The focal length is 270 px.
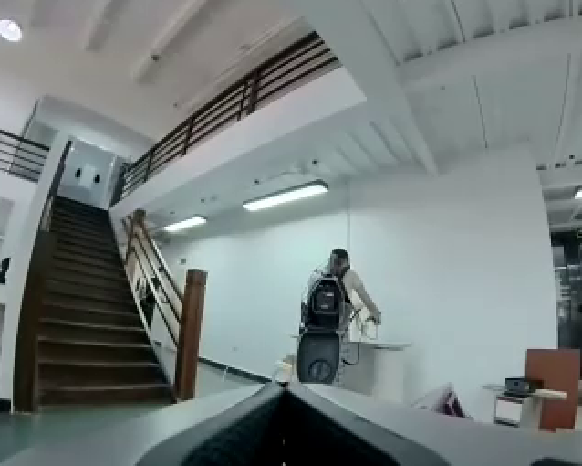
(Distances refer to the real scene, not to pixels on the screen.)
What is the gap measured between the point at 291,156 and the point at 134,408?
2.868 m

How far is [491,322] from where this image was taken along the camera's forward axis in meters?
2.024

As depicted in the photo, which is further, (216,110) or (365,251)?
(216,110)

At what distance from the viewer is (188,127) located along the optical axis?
3.983 meters

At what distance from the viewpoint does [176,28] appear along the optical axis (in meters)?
4.805

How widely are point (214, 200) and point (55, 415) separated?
3.430 meters

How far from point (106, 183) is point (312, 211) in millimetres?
6484

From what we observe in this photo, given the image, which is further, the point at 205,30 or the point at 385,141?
the point at 205,30

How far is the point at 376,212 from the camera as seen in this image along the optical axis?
2.972 meters

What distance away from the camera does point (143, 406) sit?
1964 millimetres

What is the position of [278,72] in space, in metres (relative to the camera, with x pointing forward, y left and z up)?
(2.937, 0.134, 1.845)

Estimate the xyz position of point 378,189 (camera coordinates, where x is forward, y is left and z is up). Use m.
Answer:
(3.024, -0.980, 0.494)

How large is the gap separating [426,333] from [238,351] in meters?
2.535

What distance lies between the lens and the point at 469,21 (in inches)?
50.59

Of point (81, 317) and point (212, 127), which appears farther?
point (212, 127)

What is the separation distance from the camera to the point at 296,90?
227.4 cm

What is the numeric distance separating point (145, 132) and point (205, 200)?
3.723 meters

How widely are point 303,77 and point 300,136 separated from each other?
78.0 cm

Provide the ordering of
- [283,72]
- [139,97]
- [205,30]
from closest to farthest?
[283,72]
[205,30]
[139,97]

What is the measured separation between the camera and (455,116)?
2095 millimetres

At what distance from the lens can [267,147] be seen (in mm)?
2423

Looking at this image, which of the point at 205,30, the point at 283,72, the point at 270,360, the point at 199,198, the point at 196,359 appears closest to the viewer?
the point at 196,359

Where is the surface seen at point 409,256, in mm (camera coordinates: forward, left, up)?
(2634, -1180, -229)
